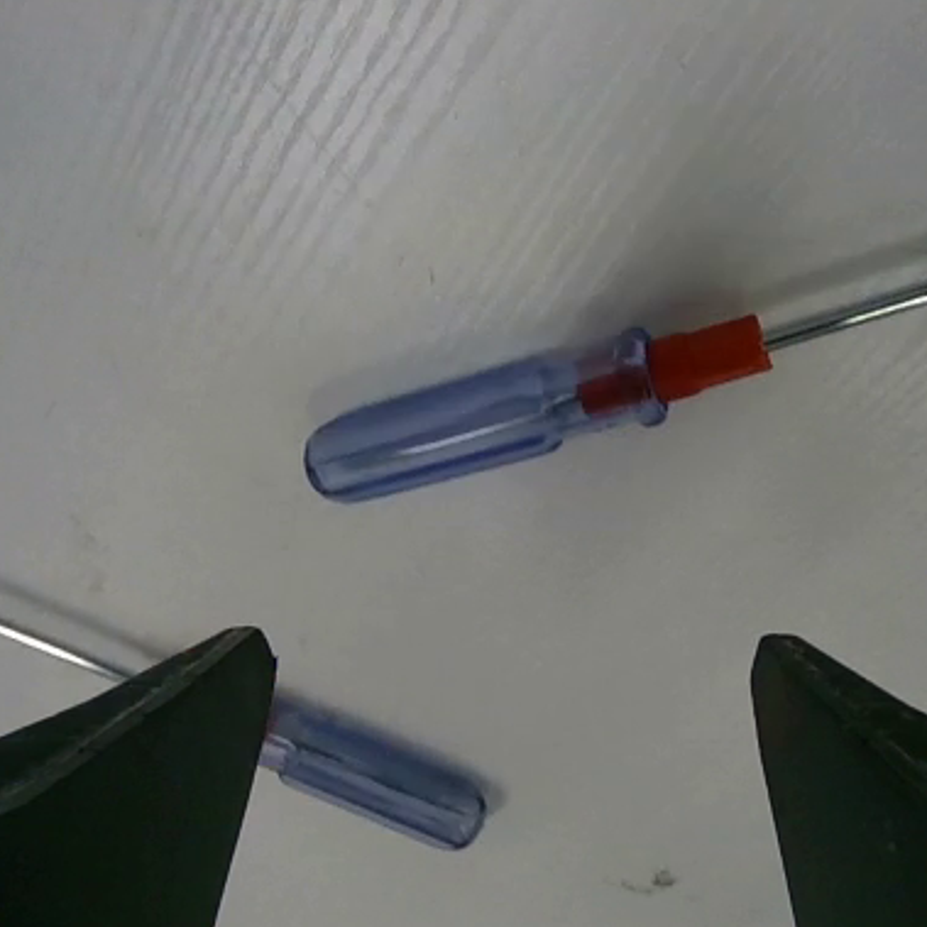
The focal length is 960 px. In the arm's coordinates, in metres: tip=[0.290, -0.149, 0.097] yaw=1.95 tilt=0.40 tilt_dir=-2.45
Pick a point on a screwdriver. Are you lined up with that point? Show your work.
Screwdriver: pixel (507, 414)
Going straight down, the gripper lands at: (564, 456)
Offset right in the image ≈ -0.012 m
Offset up in the image ≈ 0.013 m
Image right, in the arm's axes = (cos(yaw), sin(yaw)) = (cos(1.95), sin(1.95)) = (-0.370, 0.929)
Image up, in the arm's axes = (-sin(yaw), cos(yaw)) = (-0.929, -0.370)
Move = offset right × image right + offset up × image up = -0.012 × (-0.370, 0.929) + 0.013 × (-0.929, -0.370) = (-0.008, -0.016) m
New position = tip + move = (0.290, -0.149) + (-0.008, -0.016) = (0.282, -0.165) m
Length of the move = √((-0.008)² + (-0.016)²) = 0.018 m
Lined up (within 0.02 m)? 0.018 < 0.02, so yes
